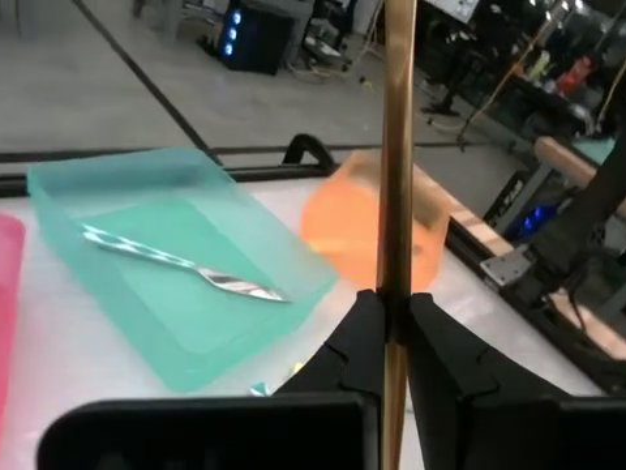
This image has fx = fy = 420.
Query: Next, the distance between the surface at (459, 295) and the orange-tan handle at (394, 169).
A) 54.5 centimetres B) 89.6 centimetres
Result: A
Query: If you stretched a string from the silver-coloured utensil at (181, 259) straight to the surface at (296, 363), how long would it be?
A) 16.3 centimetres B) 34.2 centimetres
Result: A
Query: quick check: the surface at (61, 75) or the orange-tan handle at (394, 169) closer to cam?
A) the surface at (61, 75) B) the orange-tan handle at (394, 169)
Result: B
